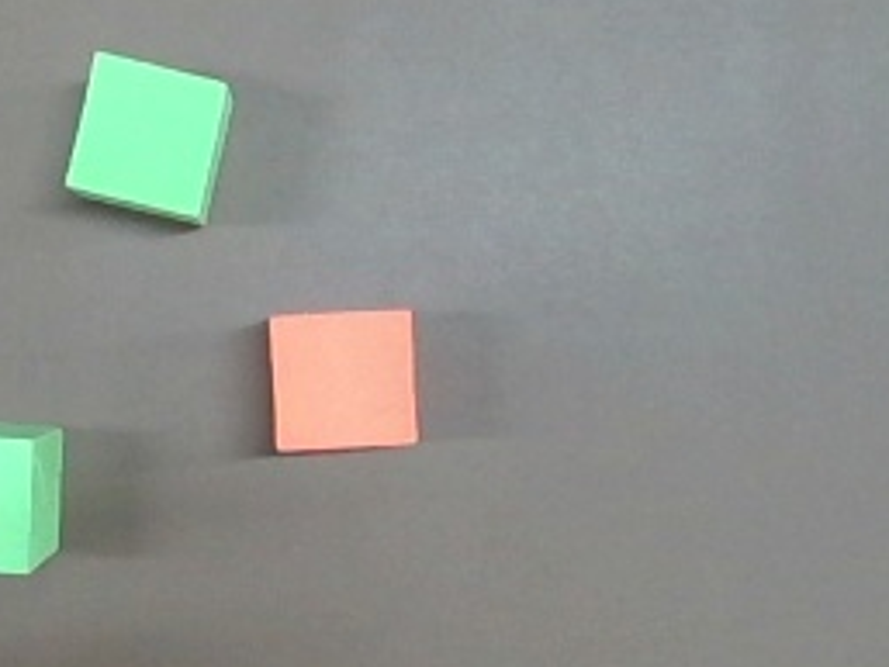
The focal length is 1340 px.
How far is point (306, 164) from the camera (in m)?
0.639
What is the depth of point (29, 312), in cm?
64.6
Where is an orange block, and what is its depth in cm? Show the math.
Location: (347, 392)
Endpoints: (275, 383), (413, 378)
Span in the image = sqrt((413 - 275)^2 + (383 - 378)^2) = 138 px
True span: about 6.0 cm
Depth = focal length * true span / span in the image = 1340 * 6.0 / 138 = 58.3 cm
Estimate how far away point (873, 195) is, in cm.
63.0
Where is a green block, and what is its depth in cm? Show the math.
Location: (153, 122)
Endpoints: (81, 122), (220, 154)
Span in the image = sqrt((220 - 81)^2 + (154 - 122)^2) = 143 px
True span: about 6.2 cm
Depth = focal length * true span / span in the image = 1340 * 6.2 / 143 = 58.1 cm
